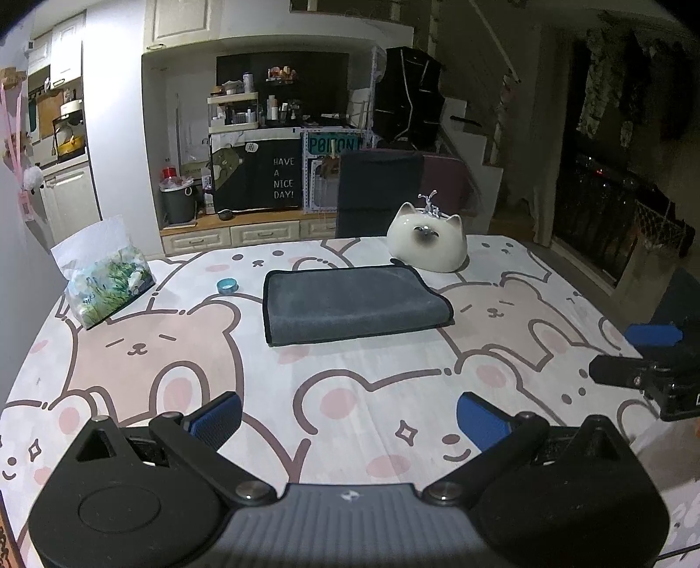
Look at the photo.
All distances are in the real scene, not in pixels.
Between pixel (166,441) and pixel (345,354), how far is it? about 0.392 m
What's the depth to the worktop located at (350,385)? about 0.422 m
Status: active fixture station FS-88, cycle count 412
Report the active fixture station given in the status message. FS-88
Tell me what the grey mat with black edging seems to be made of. Fabric
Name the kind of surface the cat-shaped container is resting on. A table with a cartoon bear-print cover
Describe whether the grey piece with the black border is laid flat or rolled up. It is laid flat, with one end slightly uneven.
